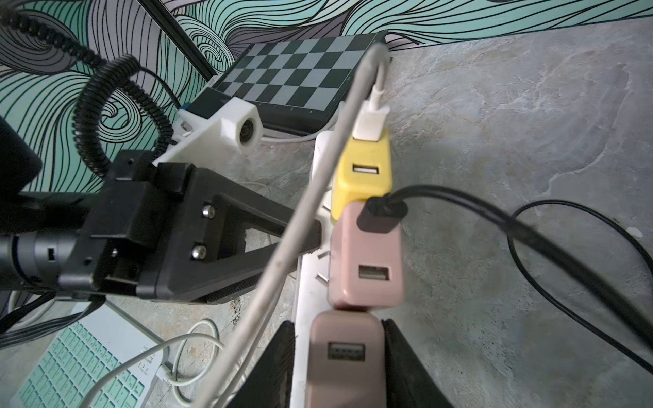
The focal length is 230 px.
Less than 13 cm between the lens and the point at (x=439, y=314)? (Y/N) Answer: N
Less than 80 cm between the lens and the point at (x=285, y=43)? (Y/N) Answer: Y
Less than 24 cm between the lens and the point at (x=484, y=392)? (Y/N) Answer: Y
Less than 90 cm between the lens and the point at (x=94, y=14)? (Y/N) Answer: Y
